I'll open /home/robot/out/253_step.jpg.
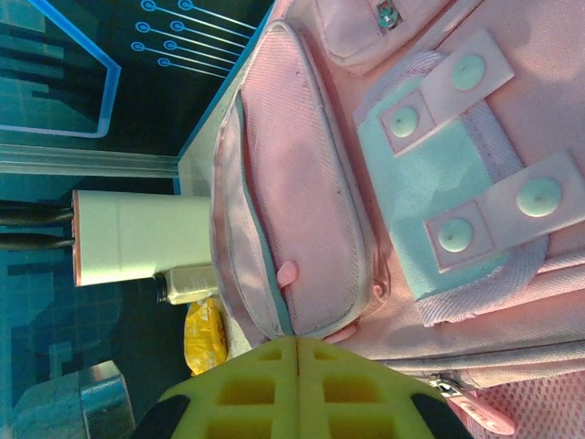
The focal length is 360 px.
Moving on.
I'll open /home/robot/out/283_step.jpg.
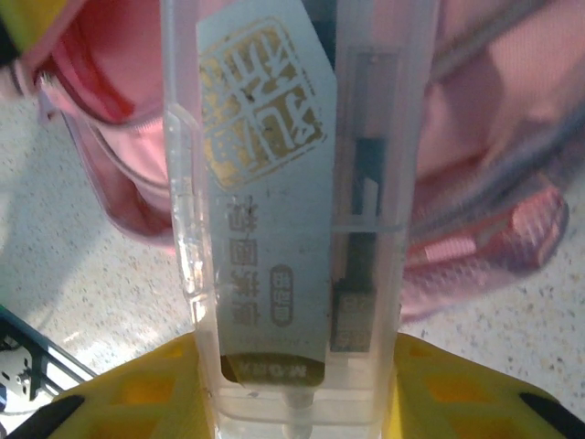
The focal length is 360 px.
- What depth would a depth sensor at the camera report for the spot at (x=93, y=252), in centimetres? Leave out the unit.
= 31.6
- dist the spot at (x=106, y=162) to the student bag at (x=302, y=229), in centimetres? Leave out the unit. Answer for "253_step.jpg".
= 65.7
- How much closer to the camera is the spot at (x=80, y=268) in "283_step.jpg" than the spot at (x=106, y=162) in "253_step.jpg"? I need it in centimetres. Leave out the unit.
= 41.4
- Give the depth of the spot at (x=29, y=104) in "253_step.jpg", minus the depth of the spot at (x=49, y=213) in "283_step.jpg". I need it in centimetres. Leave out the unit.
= 22.9
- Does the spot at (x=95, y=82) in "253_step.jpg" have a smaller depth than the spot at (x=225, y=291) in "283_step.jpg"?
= No
